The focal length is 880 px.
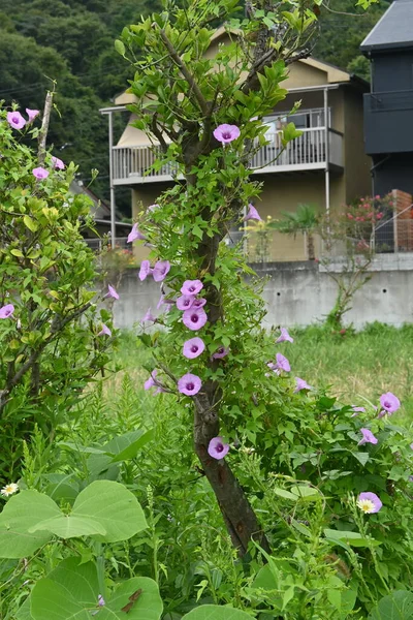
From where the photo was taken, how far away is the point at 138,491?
7.98 feet

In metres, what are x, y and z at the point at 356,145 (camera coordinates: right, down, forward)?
(3.59, -3.93, 21.02)

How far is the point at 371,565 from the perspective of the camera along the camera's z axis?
2195 millimetres

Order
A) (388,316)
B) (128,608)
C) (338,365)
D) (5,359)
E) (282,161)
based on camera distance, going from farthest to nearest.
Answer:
(282,161)
(388,316)
(338,365)
(5,359)
(128,608)

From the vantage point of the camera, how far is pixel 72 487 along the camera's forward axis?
2.13m

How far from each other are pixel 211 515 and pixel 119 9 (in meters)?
40.0

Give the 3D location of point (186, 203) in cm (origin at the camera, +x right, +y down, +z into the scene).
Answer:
(-5, -26, 218)

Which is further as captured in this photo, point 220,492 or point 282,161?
point 282,161

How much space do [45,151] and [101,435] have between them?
1300 mm

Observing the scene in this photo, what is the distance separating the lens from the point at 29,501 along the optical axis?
1624 mm

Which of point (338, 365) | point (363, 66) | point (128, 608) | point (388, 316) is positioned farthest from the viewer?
point (363, 66)

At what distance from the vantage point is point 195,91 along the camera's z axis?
82.8 inches

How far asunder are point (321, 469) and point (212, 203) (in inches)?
31.4

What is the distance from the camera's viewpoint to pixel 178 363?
225cm

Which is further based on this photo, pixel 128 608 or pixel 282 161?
pixel 282 161

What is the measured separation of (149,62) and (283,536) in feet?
4.13

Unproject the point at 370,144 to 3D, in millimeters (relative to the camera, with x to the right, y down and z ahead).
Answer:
(3289, -3331, 17688)

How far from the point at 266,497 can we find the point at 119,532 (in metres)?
0.58

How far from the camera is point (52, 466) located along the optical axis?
2.54m

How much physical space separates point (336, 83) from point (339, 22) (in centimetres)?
1424

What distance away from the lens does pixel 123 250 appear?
1580 centimetres

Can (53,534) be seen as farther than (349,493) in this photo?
No

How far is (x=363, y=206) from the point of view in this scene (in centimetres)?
1478
